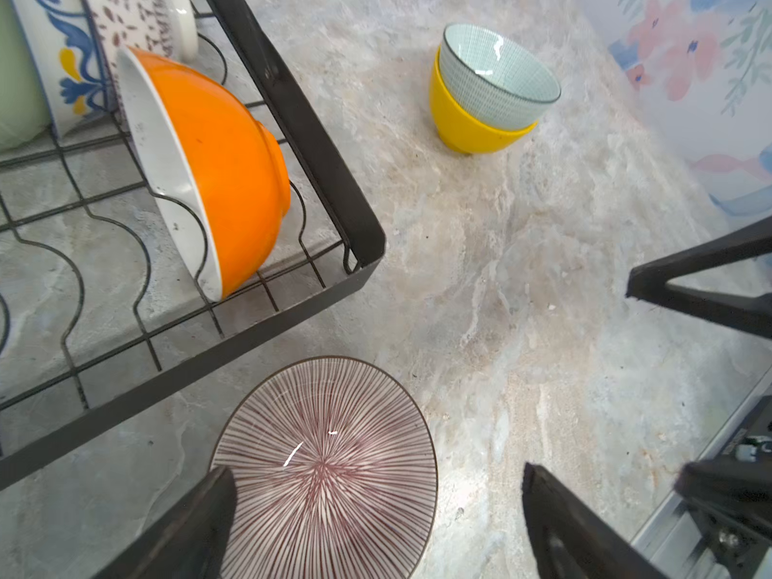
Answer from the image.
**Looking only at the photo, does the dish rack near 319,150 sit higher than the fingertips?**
yes

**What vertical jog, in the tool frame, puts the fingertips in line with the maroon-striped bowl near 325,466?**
0.09 m down

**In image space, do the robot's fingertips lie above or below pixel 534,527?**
above

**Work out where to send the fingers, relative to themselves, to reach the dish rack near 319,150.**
0.04 m left, 0.07 m up, 0.17 m forward

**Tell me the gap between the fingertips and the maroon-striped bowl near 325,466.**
0.11 m

